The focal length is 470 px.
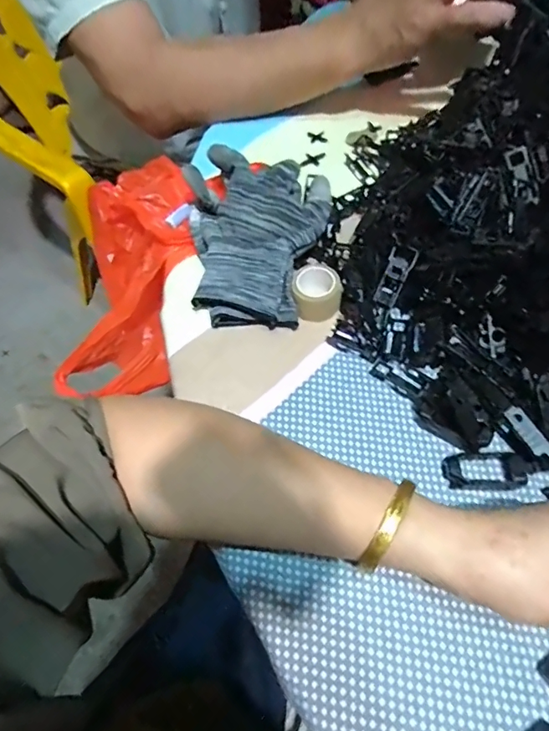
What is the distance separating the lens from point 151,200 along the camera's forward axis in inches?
16.72

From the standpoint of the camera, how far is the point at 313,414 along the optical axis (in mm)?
324

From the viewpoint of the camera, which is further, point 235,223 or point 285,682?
point 235,223

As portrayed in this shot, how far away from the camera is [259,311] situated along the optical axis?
0.35m

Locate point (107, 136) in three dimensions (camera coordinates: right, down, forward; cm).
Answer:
(-36.7, -50.3, 102.6)

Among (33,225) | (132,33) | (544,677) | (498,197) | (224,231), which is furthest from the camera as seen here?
(33,225)

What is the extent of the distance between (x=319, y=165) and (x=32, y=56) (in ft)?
2.95

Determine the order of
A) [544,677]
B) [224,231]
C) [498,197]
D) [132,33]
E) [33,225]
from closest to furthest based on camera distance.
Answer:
1. [544,677]
2. [498,197]
3. [224,231]
4. [132,33]
5. [33,225]

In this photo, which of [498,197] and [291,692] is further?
[498,197]

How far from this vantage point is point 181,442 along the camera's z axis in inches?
10.12

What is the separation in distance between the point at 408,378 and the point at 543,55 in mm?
314

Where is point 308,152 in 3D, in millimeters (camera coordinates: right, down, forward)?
(34, -215, 472)

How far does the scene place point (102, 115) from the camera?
0.98m

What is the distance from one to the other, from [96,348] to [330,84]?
34.2 cm

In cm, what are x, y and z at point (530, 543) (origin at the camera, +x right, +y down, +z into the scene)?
(11.9, 8.3, 21.7)

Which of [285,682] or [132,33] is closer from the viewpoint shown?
[285,682]

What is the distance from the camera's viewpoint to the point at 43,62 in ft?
3.38

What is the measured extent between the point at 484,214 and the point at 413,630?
0.869 ft

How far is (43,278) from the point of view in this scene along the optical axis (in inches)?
58.51

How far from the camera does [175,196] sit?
1.424ft

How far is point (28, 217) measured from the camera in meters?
1.55

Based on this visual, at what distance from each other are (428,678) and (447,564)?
0.245 ft

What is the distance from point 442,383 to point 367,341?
0.211 feet
